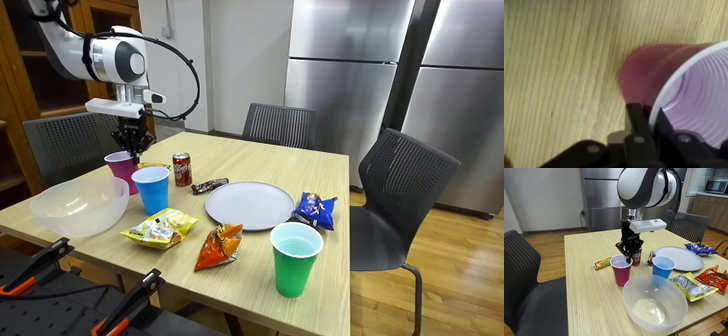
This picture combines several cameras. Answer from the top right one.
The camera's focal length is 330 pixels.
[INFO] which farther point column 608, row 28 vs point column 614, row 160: point column 608, row 28
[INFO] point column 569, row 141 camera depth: 10.9in
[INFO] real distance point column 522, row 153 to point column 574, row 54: 3.8in
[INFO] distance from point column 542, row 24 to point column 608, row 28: 2.1in
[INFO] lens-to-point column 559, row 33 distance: 10.1in
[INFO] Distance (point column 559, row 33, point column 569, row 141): 3.6in
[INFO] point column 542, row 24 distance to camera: 10.0in
